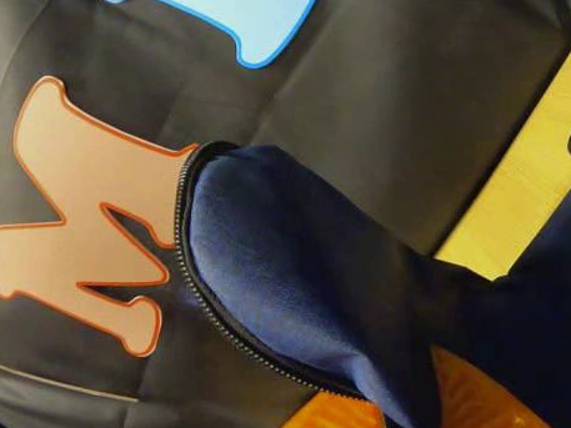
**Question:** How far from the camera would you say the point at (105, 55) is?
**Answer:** 19.2 in

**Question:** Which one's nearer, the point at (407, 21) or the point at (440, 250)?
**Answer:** the point at (407, 21)

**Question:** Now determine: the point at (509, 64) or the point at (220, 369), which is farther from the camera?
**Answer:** the point at (220, 369)

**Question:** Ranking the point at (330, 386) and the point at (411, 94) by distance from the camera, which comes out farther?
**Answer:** the point at (411, 94)

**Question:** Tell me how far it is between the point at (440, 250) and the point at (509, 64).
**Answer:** 14.3 in

